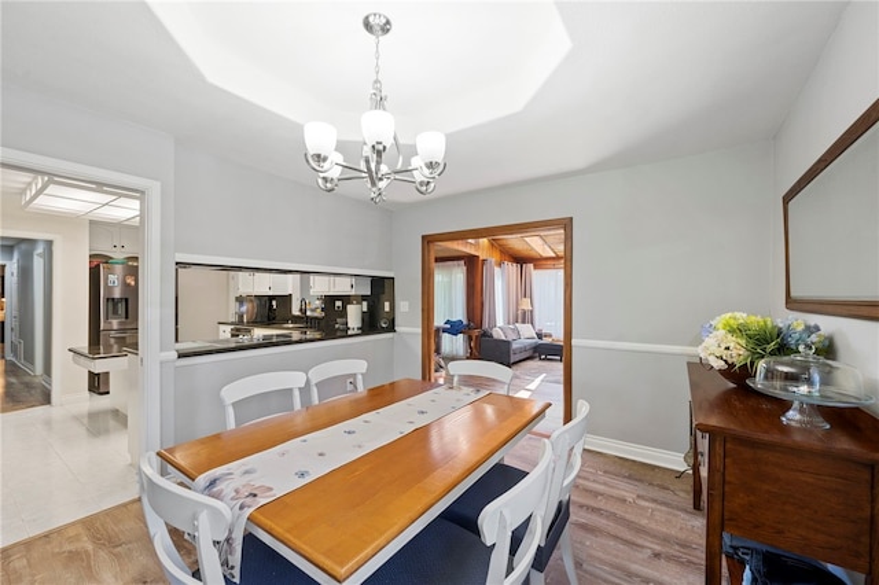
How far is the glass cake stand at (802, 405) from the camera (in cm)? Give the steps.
Edges: (747, 385), (871, 396)
Real size: about 38.9 cm
Size in pixels = sqrt((871 - 747)^2 + (396 - 385)^2) = 124 px
Focal length: about 360 px
Depth = focal length * real size / size in pixels = 360 * 38.9 / 124 = 112.9 cm
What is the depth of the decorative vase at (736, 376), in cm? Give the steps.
Edges: (717, 370), (747, 385)
Real size: about 14.3 cm
Size in pixels = sqrt((747 - 717)^2 + (385 - 370)^2) = 34 px
Depth = focal length * real size / size in pixels = 360 * 14.3 / 34 = 151.4 cm
